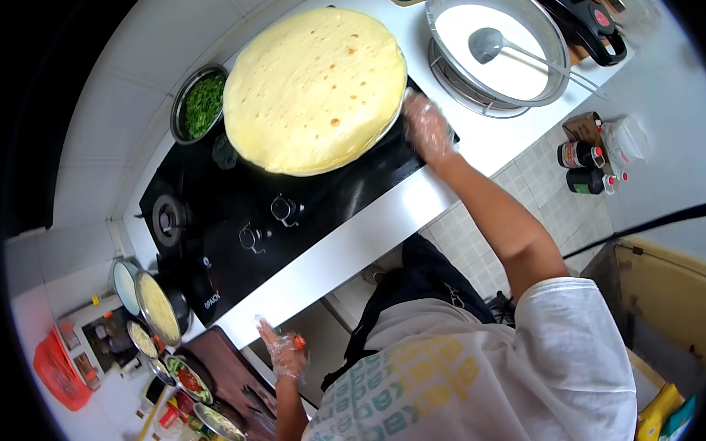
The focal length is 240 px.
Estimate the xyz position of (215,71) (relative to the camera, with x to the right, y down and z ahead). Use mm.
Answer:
(-320, -341, 408)

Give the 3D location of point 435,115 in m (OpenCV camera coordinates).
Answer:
(0.124, -0.163, 0.333)

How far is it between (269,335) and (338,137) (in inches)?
16.93

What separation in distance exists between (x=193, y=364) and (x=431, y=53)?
3.331 feet

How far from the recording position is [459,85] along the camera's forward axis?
1.210 ft

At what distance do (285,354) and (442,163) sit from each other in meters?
0.47

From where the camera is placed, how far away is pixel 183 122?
44.3 cm

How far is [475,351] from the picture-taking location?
155 millimetres

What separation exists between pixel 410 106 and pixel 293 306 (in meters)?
0.45

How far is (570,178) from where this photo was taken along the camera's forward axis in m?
1.06

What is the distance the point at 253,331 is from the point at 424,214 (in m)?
0.48

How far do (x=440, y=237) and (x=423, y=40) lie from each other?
972 mm

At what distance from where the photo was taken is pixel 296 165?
0.33 m

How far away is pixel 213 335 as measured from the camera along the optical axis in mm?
510

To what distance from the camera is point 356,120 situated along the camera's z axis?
12.25 inches

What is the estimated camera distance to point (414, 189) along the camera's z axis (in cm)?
41.7

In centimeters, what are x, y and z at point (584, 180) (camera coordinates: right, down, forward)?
(136.6, -26.4, 92.4)

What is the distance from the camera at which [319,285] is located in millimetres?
462
